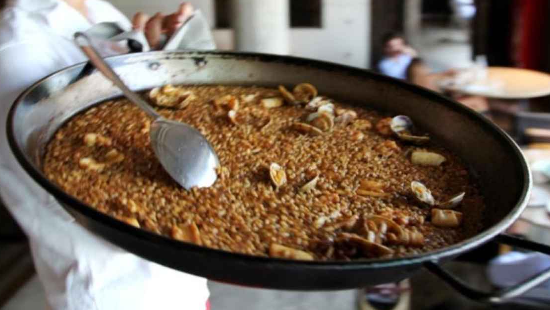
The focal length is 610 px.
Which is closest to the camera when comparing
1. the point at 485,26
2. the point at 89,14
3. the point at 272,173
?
the point at 272,173

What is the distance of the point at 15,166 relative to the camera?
950mm

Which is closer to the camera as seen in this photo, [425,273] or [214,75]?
[214,75]

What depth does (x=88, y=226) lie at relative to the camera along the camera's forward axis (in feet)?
2.16

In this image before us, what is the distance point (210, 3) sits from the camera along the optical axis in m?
6.42

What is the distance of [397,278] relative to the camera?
624 millimetres

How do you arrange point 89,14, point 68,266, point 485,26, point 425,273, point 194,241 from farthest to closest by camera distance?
point 485,26, point 425,273, point 89,14, point 68,266, point 194,241

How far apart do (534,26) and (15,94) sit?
240 inches

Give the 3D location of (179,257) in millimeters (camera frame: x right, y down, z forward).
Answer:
(-92, 98, 595)

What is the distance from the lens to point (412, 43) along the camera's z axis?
7156 mm

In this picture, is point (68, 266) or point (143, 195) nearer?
point (143, 195)

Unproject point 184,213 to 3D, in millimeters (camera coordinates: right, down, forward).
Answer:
(-112, 71, 759)

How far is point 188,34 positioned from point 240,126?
0.33 m

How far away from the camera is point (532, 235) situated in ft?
8.84

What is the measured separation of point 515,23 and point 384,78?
238 inches

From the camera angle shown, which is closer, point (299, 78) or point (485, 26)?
point (299, 78)

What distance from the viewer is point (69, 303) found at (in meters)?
1.02

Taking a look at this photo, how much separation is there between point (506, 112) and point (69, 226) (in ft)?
13.3

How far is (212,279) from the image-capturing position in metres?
0.62

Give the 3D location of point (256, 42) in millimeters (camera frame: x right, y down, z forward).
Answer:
(-119, -723, 3885)

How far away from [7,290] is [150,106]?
6.01 feet

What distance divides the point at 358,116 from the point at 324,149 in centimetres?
14

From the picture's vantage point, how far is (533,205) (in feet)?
9.02
